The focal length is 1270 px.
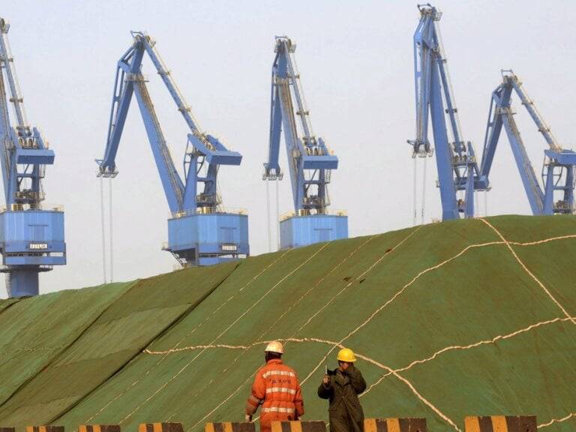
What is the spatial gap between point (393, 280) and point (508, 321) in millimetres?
3183

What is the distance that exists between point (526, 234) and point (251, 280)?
933 cm

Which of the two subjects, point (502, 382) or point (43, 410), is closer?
point (502, 382)

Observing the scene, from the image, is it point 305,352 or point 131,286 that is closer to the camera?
point 305,352

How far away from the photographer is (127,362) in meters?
36.7

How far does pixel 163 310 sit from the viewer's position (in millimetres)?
40426

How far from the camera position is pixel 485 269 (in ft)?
102

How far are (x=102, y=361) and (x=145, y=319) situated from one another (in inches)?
116

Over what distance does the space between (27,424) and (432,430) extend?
1383 centimetres

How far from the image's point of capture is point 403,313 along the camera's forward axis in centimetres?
2933

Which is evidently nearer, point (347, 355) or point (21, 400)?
point (347, 355)

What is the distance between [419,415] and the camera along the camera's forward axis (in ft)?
84.4

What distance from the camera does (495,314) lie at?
2948 centimetres

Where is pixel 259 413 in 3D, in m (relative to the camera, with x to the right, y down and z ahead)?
(-0.61, 4.20, 27.05)

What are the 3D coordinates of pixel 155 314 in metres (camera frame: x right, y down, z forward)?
(-4.20, 3.13, 40.43)

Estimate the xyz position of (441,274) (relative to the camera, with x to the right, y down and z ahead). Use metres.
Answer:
(3.73, 1.43, 30.92)

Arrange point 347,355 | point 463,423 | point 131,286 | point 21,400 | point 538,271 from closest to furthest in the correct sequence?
point 347,355, point 463,423, point 538,271, point 21,400, point 131,286

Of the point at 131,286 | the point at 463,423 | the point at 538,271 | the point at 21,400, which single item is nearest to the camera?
the point at 463,423

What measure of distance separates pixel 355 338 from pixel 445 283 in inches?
126

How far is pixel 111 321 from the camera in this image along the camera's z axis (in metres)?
42.8

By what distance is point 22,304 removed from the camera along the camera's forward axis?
5225cm

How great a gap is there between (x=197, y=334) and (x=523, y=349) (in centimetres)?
1077

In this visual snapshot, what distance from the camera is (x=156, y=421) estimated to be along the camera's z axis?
30.2 meters
